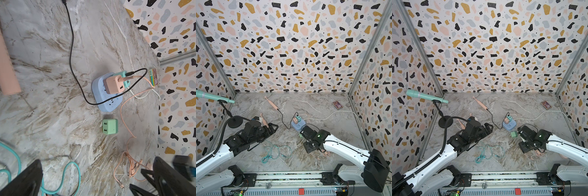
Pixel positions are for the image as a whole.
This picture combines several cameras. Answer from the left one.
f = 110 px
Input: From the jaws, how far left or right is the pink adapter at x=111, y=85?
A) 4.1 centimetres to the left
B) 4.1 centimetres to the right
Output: B
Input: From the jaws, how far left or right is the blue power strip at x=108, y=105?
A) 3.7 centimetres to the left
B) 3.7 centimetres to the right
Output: B
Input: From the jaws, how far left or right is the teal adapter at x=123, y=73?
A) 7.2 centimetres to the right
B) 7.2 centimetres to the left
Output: A
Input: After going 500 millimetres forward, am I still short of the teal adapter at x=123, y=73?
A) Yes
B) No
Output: B
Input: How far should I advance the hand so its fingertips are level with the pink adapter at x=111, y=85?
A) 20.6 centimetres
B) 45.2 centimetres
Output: A
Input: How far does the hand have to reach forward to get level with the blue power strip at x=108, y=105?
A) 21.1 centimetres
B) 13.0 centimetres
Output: A
